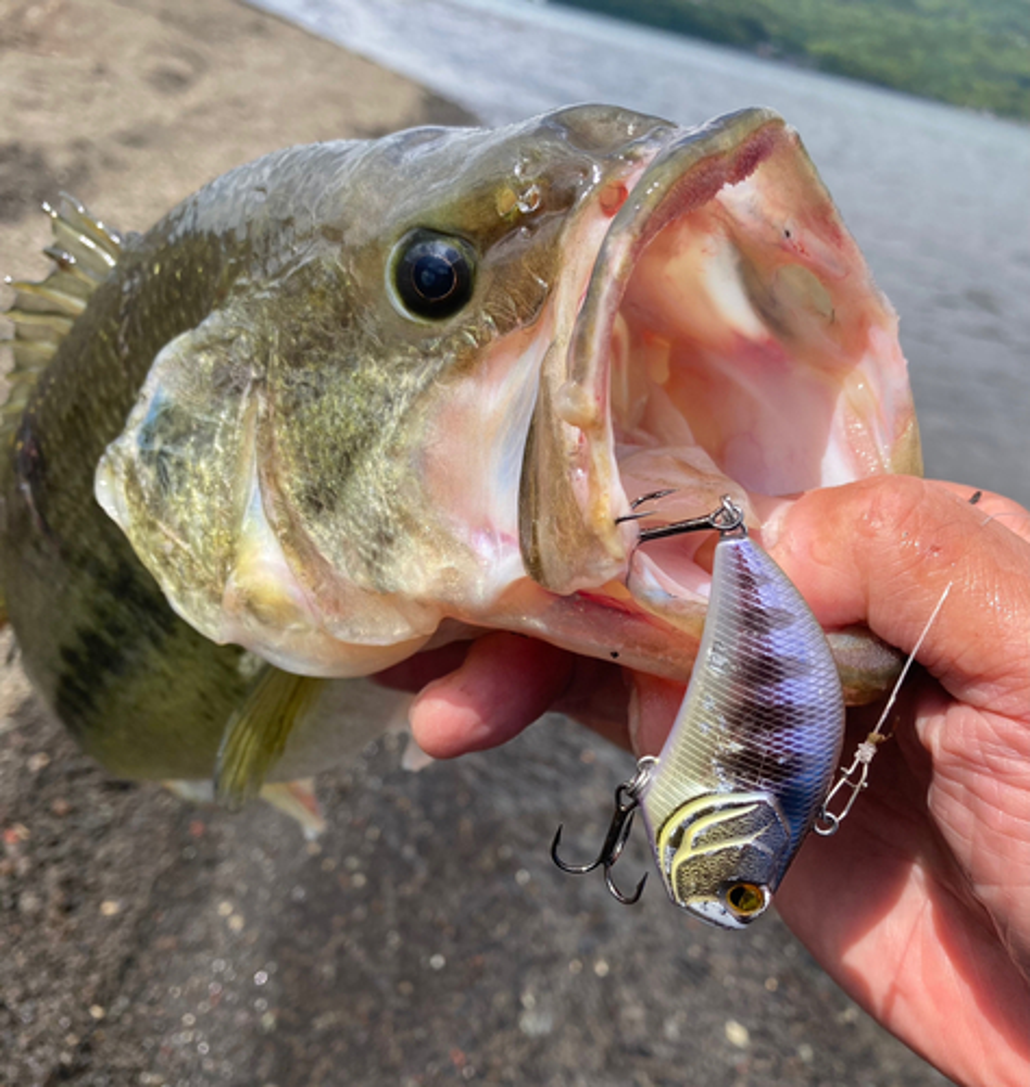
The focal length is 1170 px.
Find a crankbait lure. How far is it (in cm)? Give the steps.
Pixel: (735, 740)
Endpoints: (705, 918), (739, 509)
Size in the image = sqrt((739 - 705)^2 + (918 - 509)^2) = 410 px
Actual size: about 6.2 cm
Distance from the camera = focal length * actual size / size in the image = 1170 * 6.2 / 410 = 17.7 cm
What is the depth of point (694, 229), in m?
0.198
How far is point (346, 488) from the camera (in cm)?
20.6
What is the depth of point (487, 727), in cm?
24.9
